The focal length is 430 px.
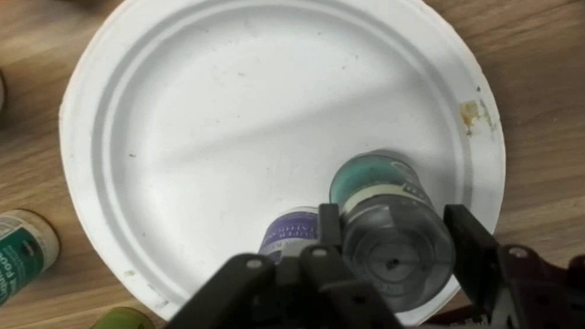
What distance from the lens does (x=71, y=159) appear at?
22.4 cm

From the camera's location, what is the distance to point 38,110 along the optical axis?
0.788 ft

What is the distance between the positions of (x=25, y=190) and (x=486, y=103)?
25.5 centimetres

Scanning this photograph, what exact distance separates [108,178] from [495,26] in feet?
0.665

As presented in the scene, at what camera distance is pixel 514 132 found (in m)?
0.206

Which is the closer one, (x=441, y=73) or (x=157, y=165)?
(x=441, y=73)

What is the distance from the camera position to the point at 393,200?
0.499 ft

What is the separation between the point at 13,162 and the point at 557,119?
0.290 metres

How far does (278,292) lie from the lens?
115 mm

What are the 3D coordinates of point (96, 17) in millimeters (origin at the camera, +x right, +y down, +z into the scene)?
(-95, -72, 218)

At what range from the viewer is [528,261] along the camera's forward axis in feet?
0.384

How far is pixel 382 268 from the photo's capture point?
154mm

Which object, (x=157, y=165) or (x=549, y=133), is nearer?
(x=549, y=133)

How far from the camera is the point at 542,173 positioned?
0.210 meters

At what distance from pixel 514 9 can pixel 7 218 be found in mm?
284

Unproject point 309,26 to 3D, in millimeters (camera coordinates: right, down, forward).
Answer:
(8, -63, 199)
